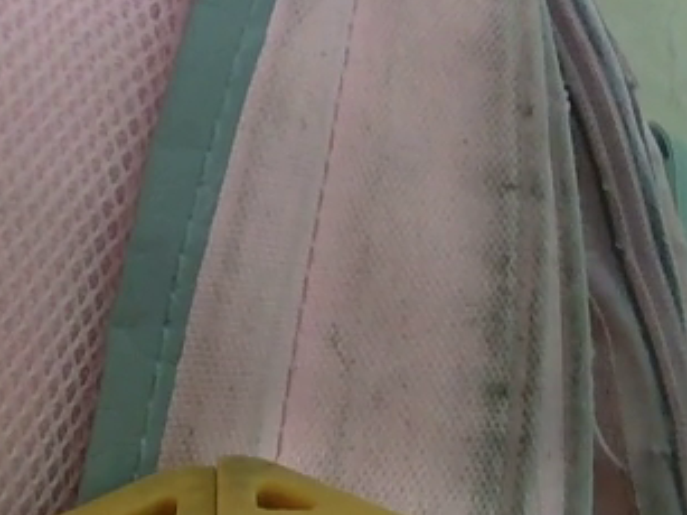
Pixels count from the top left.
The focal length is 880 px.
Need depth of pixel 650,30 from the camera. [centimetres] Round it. 37 centimetres
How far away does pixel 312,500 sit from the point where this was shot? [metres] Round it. 0.08 metres
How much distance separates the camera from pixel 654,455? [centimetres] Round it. 20 centimetres
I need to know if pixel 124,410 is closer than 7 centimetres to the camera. no
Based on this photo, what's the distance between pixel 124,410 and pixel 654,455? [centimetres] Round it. 14 centimetres
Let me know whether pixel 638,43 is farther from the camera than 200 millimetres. yes
